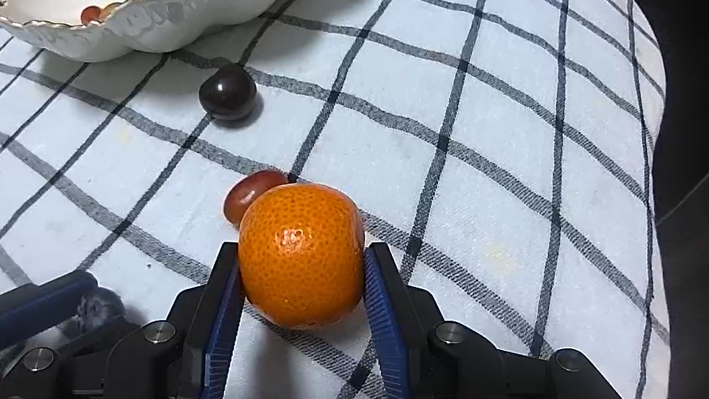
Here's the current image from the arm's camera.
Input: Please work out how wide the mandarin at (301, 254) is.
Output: 3.4 cm
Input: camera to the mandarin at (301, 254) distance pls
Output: 10.4 cm
